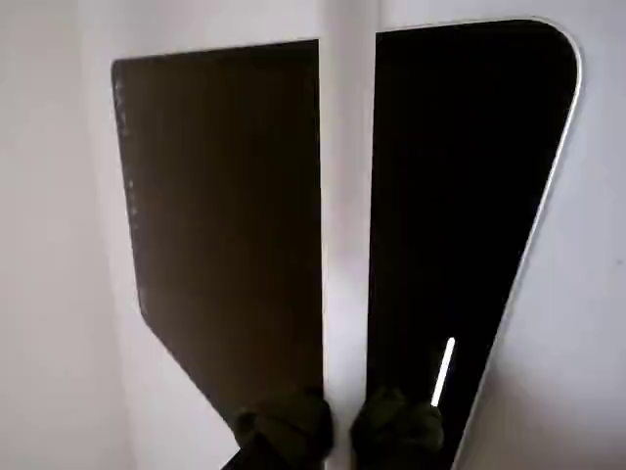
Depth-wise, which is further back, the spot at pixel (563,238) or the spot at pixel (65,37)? spot at pixel (65,37)
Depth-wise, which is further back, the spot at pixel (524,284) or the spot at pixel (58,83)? spot at pixel (58,83)
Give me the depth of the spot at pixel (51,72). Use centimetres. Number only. 32.9
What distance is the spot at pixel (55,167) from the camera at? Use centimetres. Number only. 35.6
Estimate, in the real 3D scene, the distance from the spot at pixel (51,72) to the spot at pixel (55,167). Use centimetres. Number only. 9.1
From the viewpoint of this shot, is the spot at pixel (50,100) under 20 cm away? No.
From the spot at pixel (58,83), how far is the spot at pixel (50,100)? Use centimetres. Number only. 1.8
